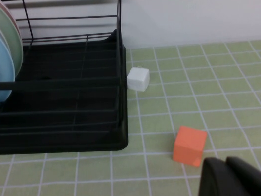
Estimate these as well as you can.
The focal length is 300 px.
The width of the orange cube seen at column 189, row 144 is 3.7 centimeters.
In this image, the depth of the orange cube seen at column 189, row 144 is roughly 39.5 centimeters.
